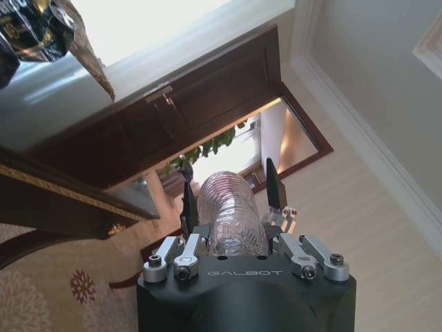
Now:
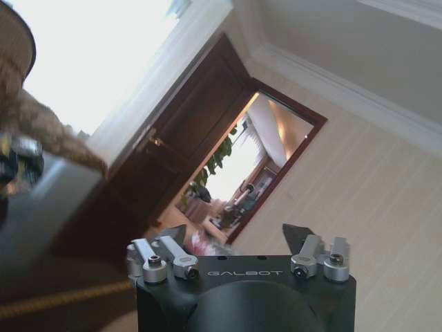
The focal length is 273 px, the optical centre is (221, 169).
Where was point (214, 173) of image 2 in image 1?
[206, 156]
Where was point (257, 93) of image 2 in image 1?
[279, 99]
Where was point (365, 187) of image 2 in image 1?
[340, 226]
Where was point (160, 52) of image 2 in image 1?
[207, 18]
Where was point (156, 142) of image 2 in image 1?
[167, 100]
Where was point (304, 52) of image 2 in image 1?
[339, 79]
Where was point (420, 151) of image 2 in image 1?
[403, 215]
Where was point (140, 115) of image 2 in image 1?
[163, 68]
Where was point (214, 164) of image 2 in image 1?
[210, 148]
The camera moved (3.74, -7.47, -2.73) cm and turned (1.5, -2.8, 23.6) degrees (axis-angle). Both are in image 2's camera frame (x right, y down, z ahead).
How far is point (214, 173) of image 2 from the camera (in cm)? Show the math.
In image 1: (206, 156)
Lens distortion: small
Without the rotation = (206, 156) rotated by (-1.5, 2.8, -23.6) degrees = (217, 167)
Disparity in y = 167 − 173 = -6 px, too small to triangulate
Depth ≈ 374.8 cm
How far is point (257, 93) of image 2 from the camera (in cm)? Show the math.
In image 1: (279, 99)
Lens distortion: small
Without the rotation = (279, 99) rotated by (-1.5, 2.8, -23.6) degrees = (261, 86)
Disparity in y = 86 − 93 = -7 px, too small to triangulate
Depth ≈ 285.8 cm
